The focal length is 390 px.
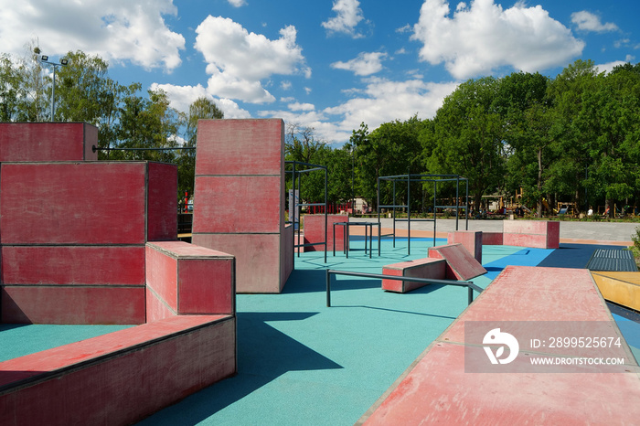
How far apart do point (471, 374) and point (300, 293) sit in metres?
6.28

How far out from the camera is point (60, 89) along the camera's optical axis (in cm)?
2638

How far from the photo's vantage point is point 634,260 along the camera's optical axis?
37.3 feet

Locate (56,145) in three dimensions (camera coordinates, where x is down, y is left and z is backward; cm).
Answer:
(-133, 524, -780)

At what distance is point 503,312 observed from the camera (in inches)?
117

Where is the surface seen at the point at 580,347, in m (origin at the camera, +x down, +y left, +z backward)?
(0.78, -1.50, -2.27)

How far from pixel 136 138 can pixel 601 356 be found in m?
31.7

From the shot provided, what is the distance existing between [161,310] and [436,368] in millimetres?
4158

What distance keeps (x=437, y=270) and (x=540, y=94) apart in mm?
69121

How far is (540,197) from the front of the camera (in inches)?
1706

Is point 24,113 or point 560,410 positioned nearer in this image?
point 560,410

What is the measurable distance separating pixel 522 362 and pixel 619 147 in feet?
151

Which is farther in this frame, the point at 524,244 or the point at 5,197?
the point at 524,244

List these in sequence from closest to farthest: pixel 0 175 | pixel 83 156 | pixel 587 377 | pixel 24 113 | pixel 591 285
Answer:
pixel 587 377 < pixel 591 285 < pixel 0 175 < pixel 83 156 < pixel 24 113

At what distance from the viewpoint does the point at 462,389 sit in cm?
179

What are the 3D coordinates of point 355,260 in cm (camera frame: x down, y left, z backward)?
(153, -114, -1275)

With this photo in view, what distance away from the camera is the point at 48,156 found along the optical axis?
787cm

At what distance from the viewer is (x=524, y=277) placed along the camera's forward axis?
14.8ft

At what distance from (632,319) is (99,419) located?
24.1 ft

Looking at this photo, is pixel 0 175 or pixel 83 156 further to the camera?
pixel 83 156

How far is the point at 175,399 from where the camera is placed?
3.52 m

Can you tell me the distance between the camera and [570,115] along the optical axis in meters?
47.2

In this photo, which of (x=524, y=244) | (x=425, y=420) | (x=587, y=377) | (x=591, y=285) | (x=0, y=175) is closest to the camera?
(x=425, y=420)
